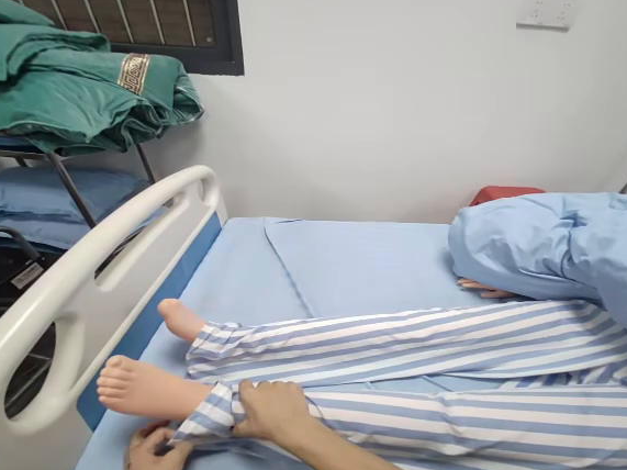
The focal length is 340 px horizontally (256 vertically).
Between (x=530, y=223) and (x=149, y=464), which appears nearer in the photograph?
(x=149, y=464)

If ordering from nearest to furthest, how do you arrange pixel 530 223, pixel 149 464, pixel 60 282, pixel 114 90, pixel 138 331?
pixel 149 464, pixel 60 282, pixel 138 331, pixel 530 223, pixel 114 90

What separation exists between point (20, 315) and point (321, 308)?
493mm

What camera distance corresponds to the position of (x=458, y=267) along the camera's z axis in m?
0.88

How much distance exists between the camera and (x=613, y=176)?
1.37m

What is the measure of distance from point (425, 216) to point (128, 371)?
4.524 ft

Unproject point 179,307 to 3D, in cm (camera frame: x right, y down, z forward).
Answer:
(-20.8, 15.2, 53.4)

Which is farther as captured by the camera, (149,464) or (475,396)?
(475,396)

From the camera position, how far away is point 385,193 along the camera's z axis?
1.44 metres

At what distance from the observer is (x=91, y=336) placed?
48.5cm

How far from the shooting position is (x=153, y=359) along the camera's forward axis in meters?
0.59

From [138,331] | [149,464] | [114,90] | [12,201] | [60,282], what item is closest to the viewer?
[149,464]

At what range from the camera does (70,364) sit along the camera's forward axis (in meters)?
0.45

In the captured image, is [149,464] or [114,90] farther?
[114,90]

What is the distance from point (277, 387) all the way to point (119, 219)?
0.41 metres

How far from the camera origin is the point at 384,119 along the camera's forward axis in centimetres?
129.5

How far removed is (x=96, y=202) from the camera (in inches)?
51.51

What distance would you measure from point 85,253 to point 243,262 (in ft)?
1.43

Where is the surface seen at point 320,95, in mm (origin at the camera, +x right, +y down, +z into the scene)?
(32, -634, 1273)

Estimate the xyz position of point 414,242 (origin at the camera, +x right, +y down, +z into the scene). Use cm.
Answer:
(31.3, 3.5, 102.9)

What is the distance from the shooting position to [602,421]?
15.87 inches

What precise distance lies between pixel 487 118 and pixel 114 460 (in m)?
1.60

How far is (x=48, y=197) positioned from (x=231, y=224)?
69.4cm
